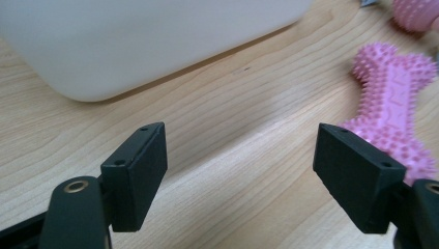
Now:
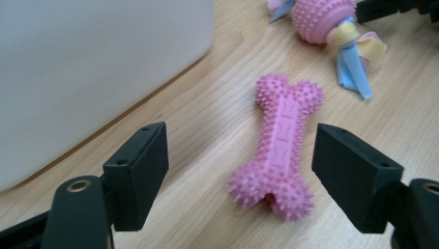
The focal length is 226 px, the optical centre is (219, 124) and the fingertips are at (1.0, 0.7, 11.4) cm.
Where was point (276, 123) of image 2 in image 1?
[387, 86]
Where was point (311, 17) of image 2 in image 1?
[416, 2]
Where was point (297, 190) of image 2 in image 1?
[420, 152]
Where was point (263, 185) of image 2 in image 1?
[378, 140]
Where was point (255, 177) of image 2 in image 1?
[369, 131]
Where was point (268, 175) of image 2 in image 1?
[384, 133]
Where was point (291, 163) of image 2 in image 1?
[407, 126]
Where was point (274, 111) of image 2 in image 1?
[384, 76]
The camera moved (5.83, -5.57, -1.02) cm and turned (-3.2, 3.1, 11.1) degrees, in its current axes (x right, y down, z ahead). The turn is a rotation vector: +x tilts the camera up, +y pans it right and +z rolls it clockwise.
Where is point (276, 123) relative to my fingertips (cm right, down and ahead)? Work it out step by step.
Same point in image 1: (387, 86)
Lens distortion: small
Corrected for the turn = (387, 86) rotated by (3.2, -3.1, -11.1) degrees = (360, 45)
Shift in x = 360 - 276 = 84 px
Pixels from centre = 360 - 219 = 141 px
Depth = (focal length * move right - pixels from centre * move ahead) / shift = (226 * 5.83 - 141 * (-1.02)) / 84 = (1317.58 - (-143.82)) / 84 = 1461.4 / 84 = 17.4 cm
Right of the camera = (x - centre x) * depth / focal length = (276 - 219) * 17.4 / 226 = 4.4 cm
Down from the camera = (y - centre y) * depth / focal length = (123 - 124) * 17.4 / 226 = -0.1 cm
From the fingertips = (right, down, depth) - fingertips = (4.4, -0.1, 17.4) - (1.0, 0.7, 11.4) = (3.4, -0.8, 6.0) cm
Between the fingers? no
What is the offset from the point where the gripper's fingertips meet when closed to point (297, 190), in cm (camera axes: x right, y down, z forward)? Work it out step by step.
Same point in image 1: (420, 152)
Lens distortion: small
Corrected for the turn = (420, 152) rotated by (3.2, -3.1, -11.1) degrees = (399, 102)
Shift in x = 399 - 297 = 102 px
Pixels from centre = 399 - 219 = 180 px
Depth = (focal length * move right - pixels from centre * move ahead) / shift = (226 * 5.83 - 180 * (-1.02)) / 102 = (1317.58 - (-183.6)) / 102 = 1501.18 / 102 = 14.7 cm
Right of the camera = (x - centre x) * depth / focal length = (297 - 219) * 14.7 / 226 = 5.1 cm
Down from the camera = (y - centre y) * depth / focal length = (190 - 124) * 14.7 / 226 = 4.3 cm
From the fingertips = (right, down, depth) - fingertips = (5.1, 4.3, 14.7) - (1.0, 0.7, 11.4) = (4.1, 3.6, 3.3) cm
Between the fingers? no
